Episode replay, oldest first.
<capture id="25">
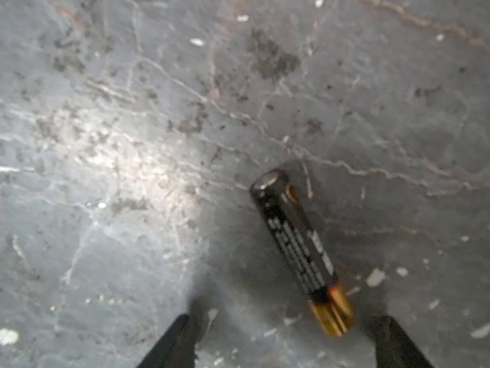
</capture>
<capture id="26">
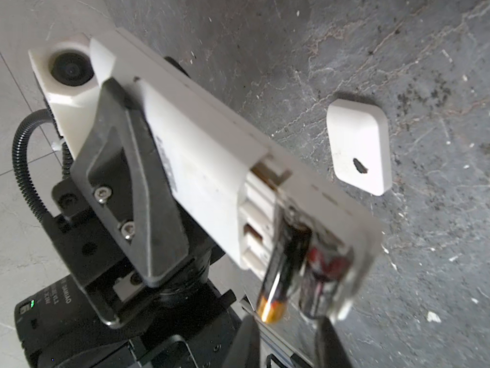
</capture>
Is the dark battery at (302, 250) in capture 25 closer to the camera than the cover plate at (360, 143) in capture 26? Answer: yes
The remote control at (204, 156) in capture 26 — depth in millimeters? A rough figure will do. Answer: 94 mm
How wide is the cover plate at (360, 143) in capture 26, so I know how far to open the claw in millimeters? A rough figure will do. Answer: 38 mm
